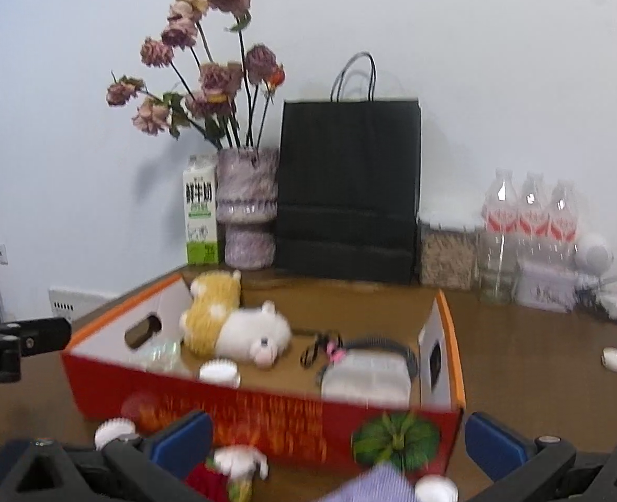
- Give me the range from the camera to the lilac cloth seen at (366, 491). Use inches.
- About 8.1 in.
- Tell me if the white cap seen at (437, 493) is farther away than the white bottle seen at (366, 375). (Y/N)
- N
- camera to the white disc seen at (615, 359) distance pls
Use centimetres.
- Maybe 36.8 cm.
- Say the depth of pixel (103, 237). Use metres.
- It's about 1.060 m away.
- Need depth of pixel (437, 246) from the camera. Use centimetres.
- 64.9 cm, roughly.
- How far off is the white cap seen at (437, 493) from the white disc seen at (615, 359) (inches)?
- My estimate is 13.7 in.
